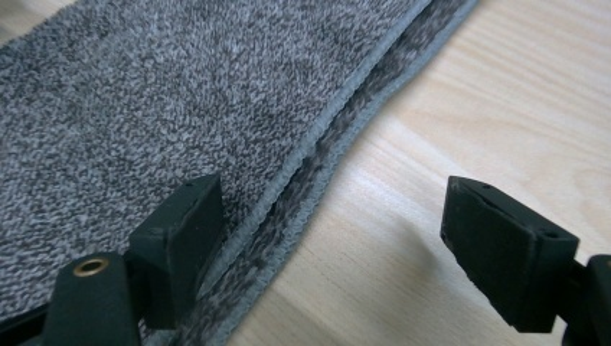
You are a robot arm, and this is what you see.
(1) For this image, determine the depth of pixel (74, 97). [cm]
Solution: 11.0 centimeters
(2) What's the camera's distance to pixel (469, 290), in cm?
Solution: 10.4 centimeters
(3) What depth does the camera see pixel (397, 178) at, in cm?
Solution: 12.0 centimeters
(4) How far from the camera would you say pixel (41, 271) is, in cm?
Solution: 8.5 centimeters
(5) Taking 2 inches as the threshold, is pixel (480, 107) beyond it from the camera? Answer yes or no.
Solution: yes
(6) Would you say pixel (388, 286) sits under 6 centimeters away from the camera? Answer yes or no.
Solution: no
